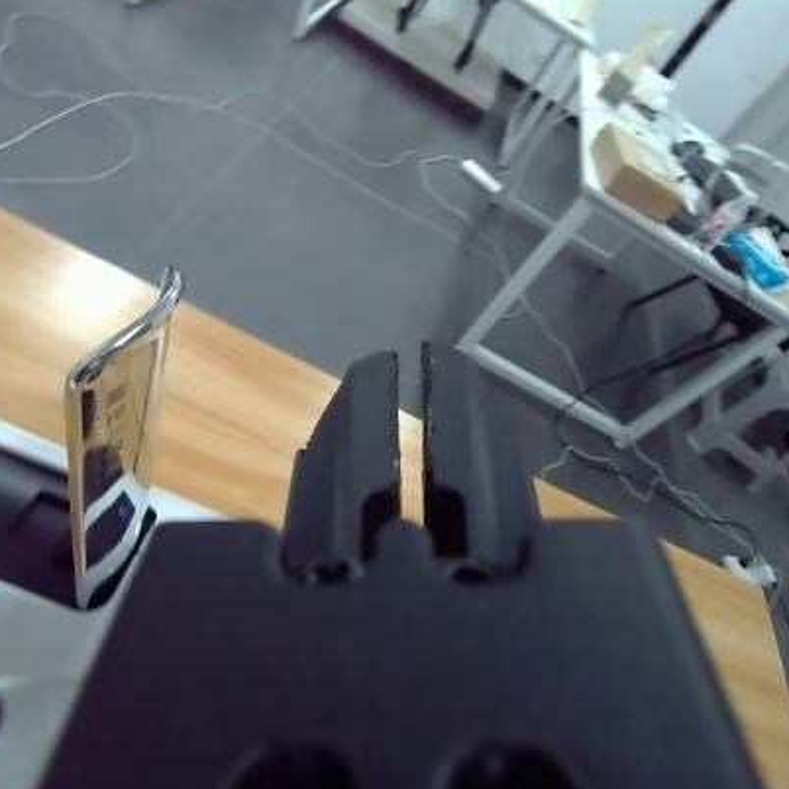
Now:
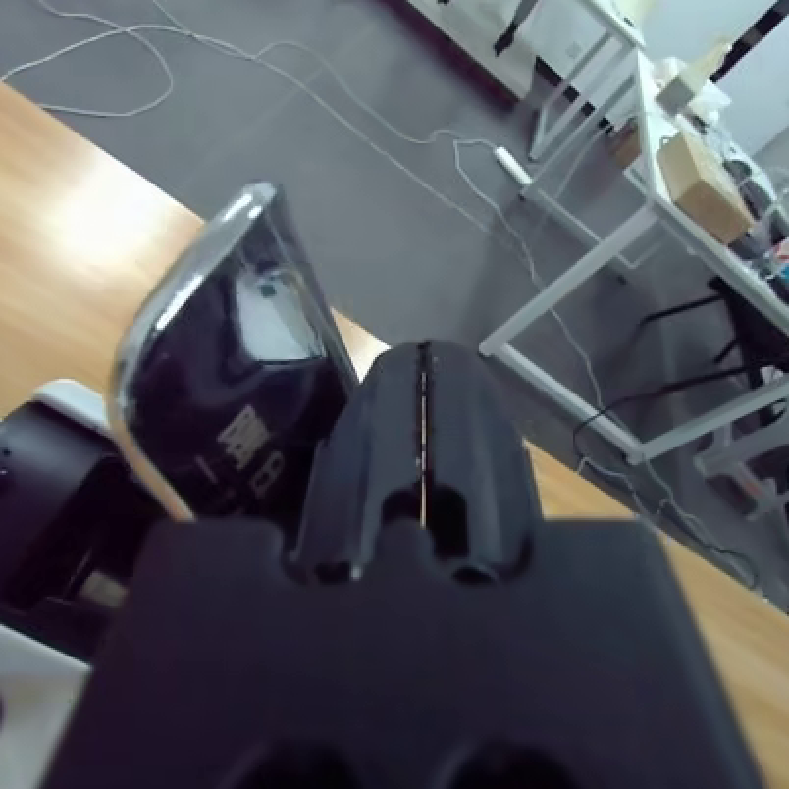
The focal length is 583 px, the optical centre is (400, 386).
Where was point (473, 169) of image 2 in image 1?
[442, 184]
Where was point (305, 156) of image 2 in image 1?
[271, 192]
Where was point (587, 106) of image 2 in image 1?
[550, 109]
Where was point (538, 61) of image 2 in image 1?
[504, 72]
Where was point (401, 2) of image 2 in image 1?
[360, 37]
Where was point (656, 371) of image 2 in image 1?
[644, 355]
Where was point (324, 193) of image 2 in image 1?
[291, 224]
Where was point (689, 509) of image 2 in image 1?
[684, 486]
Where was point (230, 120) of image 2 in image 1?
[197, 169]
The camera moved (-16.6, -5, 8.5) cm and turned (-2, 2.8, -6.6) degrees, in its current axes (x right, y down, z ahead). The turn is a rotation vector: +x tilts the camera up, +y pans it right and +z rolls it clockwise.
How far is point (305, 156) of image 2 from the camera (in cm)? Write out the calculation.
Match in image 1: (271, 192)
Lens distortion: small
Without the rotation = (271, 192) rotated by (2, -2.8, 6.6) degrees = (264, 151)
Parallax in x = 264 - 305 = -41 px
Pixels from centre = 264 - 400 = -136 px
Depth = (focal length * move right - pixels from centre * move ahead) / parallax = (583 * (-16.6) - (-136) * 8.5) / (-41) = (-9677.8 - (-1156)) / (-41) = -8521.8 / (-41) = 207.8 cm
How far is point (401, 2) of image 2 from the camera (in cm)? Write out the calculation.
Match in image 1: (360, 37)
Lens distortion: small
Without the rotation = (360, 37) rotated by (2, -2.8, 6.6) degrees = (373, 4)
Parallax in x = 373 - 401 = -28 px
Pixels from centre = 373 - 400 = -27 px
Depth = (focal length * move right - pixels from centre * move ahead) / parallax = (583 * (-16.6) - (-27) * 8.5) / (-28) = (-9677.8 - (-229.5)) / (-28) = -9448.3 / (-28) = 337.4 cm
